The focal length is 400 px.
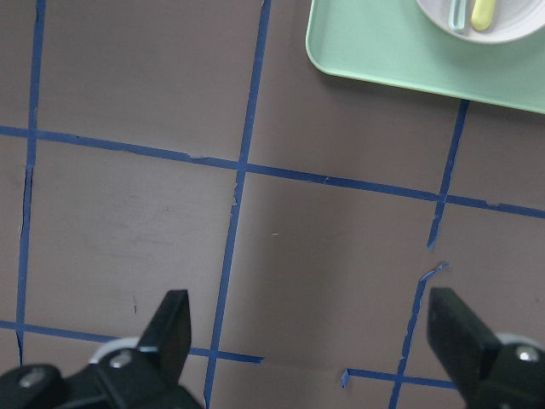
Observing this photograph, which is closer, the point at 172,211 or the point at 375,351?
the point at 172,211

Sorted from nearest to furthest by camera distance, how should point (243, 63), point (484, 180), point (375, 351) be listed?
point (243, 63) → point (484, 180) → point (375, 351)

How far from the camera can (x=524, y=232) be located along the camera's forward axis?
475 mm

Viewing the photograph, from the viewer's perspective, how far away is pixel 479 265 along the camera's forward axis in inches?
18.91

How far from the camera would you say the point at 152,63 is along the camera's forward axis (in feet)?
1.414

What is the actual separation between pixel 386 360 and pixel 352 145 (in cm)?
27.0

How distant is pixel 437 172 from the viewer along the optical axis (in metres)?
0.460

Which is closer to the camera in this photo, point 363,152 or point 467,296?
point 363,152

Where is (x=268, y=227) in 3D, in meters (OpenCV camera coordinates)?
(-0.013, 0.028, 0.465)

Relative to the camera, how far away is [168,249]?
46.4 centimetres

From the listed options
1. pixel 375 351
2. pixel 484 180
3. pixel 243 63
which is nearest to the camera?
pixel 243 63

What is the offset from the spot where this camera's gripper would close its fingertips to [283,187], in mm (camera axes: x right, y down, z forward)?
(-6, -56, 298)

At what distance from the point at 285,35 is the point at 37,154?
304mm

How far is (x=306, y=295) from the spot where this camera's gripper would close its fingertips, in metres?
0.330

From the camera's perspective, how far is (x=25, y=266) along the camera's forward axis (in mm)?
463

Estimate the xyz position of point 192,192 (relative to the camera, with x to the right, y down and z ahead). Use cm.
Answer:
(-10.0, -1.1, 45.5)

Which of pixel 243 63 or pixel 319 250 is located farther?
pixel 319 250

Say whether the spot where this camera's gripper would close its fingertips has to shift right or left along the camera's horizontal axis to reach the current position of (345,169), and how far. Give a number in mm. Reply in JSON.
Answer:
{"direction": "right", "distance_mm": 64}

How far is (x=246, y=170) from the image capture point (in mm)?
453

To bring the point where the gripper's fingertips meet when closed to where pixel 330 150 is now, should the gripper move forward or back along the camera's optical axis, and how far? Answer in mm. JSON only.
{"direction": "forward", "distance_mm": 293}

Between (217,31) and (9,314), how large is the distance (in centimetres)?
41.1

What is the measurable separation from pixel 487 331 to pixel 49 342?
517mm

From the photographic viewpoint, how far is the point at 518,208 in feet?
1.541

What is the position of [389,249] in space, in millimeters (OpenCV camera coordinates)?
(131, 55, 474)

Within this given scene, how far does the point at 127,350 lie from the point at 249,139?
1.183ft

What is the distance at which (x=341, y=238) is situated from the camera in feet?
1.541

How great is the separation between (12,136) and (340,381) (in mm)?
481
